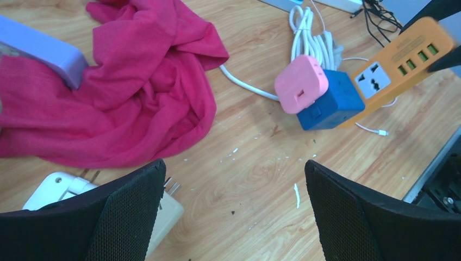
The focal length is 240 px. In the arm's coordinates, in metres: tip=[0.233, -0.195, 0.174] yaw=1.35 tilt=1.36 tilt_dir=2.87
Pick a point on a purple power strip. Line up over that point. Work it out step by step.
Purple power strip: at (21, 39)
Going straight down, the gripper lands at: (204, 207)
Error right in the image: about -0.226 m
Error up in the image: about 0.156 m
Image right, in the arm's axes = (cos(yaw), sin(yaw)) = (cos(1.35), sin(1.35)) = (0.219, 0.976)
Image up, in the arm's axes = (-sin(yaw), cos(yaw)) = (-0.976, 0.219)
Move = error right * image right + error up * image up = -0.226 * (0.219, 0.976) + 0.156 * (-0.976, 0.219) = (-0.202, -0.186) m
New position = tip + move = (0.233, -0.195) + (-0.202, -0.186) = (0.031, -0.381) m
Length of the move = sqrt((-0.202)^2 + (-0.186)^2) = 0.275 m
Lined up before the move (within 0.02 m)? 0.275 >= 0.02, so no
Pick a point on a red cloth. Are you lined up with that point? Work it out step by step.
Red cloth: at (136, 115)
Going straight down, the gripper lands at: (204, 207)
Error right in the image: about -0.095 m
Error up in the image: about 0.099 m
Image right, in the arm's axes = (cos(yaw), sin(yaw)) = (cos(1.35), sin(1.35)) = (0.219, 0.976)
Image up, in the arm's axes = (-sin(yaw), cos(yaw)) = (-0.976, 0.219)
Move = error right * image right + error up * image up = -0.095 * (0.219, 0.976) + 0.099 * (-0.976, 0.219) = (-0.117, -0.071) m
New position = tip + move = (0.233, -0.195) + (-0.117, -0.071) = (0.116, -0.266) m
Length of the move = sqrt((-0.117)^2 + (-0.071)^2) = 0.137 m
Lined up (within 0.02 m)? 0.137 >= 0.02, so no
